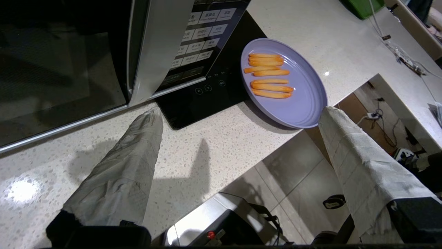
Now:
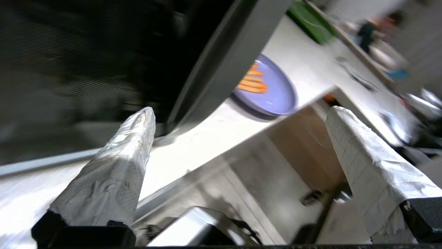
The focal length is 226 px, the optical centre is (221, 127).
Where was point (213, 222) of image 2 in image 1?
[232, 207]
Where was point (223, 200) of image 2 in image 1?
[244, 181]
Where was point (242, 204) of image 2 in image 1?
[263, 184]
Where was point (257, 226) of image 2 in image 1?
[277, 207]
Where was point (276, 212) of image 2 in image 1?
[297, 192]
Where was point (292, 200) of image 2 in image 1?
[315, 182]
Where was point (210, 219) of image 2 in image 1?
[230, 204]
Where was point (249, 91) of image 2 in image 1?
[271, 97]
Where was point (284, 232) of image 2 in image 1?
[304, 214]
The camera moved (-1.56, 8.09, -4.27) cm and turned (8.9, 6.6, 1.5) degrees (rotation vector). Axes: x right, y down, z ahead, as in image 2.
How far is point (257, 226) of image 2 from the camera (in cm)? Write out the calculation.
In image 1: (277, 207)
Lens distortion: small
Without the rotation = (277, 207) rotated by (-8.9, -6.6, -1.5) degrees = (256, 245)
Disparity in y = 245 - 226 = 19 px
Pixels from centre = 245 - 127 = 118 px
Depth = (focal length * move down - pixels from centre * move ahead) / disparity = (226 * 8.09 - 118 * (-4.27)) / 19 = (1828.34 - (-503.86)) / 19 = 2332.2 / 19 = 122.7 cm
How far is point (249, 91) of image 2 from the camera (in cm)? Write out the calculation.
In image 1: (271, 97)
Lens distortion: small
Without the rotation = (271, 97) rotated by (-8.9, -6.6, -1.5) degrees = (244, 132)
Disparity in y = 132 - 91 = 41 px
Pixels from centre = 132 - 127 = 5 px
Depth = (focal length * move down - pixels from centre * move ahead) / disparity = (226 * 8.09 - 5 * (-4.27)) / 41 = (1828.34 - (-21.35)) / 41 = 1849.69 / 41 = 45.1 cm
